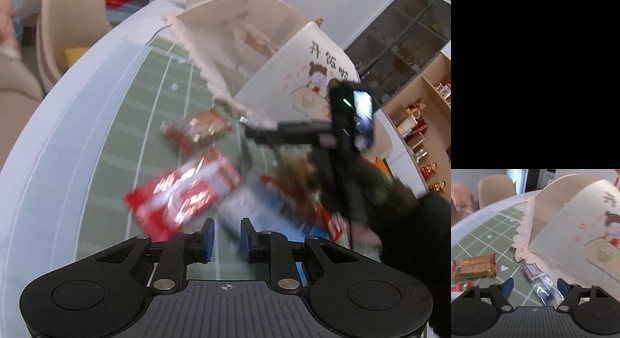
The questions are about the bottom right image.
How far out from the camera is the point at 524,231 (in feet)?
0.856

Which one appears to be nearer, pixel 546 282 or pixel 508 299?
pixel 508 299

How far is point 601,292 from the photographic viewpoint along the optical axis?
0.070 metres

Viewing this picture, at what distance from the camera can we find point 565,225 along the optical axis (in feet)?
0.584

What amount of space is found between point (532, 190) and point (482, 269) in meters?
3.536

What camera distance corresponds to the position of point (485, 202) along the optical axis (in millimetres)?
632

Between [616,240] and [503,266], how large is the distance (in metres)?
0.242

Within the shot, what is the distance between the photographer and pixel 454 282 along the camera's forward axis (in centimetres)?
14.6

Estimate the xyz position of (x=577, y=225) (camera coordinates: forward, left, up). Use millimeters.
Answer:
(169, -81, 55)

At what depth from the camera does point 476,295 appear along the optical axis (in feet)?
0.203

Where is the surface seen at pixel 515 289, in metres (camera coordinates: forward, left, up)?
(0.168, 0.036, -0.067)

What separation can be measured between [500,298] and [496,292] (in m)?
0.012

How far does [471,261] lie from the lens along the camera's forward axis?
0.160 metres

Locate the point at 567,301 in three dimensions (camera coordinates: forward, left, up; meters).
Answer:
(0.065, -0.024, -0.036)

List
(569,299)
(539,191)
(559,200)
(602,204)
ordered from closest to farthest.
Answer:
(569,299), (602,204), (559,200), (539,191)

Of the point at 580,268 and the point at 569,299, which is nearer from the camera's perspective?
the point at 569,299

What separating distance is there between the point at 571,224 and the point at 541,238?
69 millimetres

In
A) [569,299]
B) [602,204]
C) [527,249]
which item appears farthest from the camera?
[527,249]

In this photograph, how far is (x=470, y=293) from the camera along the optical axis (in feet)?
0.218

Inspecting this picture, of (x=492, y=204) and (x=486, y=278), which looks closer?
(x=486, y=278)

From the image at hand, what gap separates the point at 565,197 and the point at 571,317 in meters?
0.553

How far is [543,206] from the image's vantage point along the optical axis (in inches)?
15.65

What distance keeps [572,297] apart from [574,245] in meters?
0.131
